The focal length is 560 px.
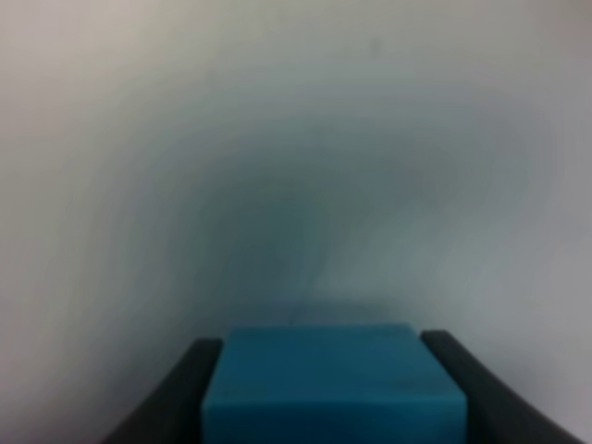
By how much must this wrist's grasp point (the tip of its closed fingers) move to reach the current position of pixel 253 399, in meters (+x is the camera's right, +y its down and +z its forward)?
(-0.010, 0.001, -0.021)

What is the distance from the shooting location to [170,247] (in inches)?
5.47

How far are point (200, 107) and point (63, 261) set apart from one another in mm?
48

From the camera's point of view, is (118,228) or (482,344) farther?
(482,344)

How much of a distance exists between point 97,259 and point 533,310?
0.411ft

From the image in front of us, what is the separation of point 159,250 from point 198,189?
0.058ft

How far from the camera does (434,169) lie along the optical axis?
0.500ft

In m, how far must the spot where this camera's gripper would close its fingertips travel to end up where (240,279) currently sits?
0.03

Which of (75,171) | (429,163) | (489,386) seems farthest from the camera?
(429,163)

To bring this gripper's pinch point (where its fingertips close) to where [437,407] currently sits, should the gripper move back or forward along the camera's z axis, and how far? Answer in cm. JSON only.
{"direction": "back", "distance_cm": 2.0}

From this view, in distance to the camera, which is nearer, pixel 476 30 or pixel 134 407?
pixel 134 407

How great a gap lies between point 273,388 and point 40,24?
3.53 inches

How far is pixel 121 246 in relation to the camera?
13.6cm

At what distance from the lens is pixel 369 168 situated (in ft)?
0.48

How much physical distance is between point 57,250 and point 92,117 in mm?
32

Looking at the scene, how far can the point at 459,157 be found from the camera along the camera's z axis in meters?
0.15

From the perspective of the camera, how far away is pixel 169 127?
5.21 inches

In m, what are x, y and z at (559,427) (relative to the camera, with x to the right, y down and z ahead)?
(0.044, 0.034, 0.095)

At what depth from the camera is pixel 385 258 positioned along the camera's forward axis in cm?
15.5

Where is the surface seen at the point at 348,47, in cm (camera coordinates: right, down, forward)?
(1.2, -4.3, 13.8)

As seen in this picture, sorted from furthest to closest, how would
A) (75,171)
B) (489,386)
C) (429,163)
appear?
(429,163) > (75,171) > (489,386)

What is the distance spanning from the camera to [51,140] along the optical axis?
0.13 meters

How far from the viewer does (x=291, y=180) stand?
143 mm

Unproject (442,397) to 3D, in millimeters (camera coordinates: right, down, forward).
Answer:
(26, 31, 101)

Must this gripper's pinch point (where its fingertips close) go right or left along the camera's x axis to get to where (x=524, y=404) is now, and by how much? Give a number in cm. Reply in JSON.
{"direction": "right", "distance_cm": 4.0}

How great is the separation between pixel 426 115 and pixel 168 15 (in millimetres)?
68
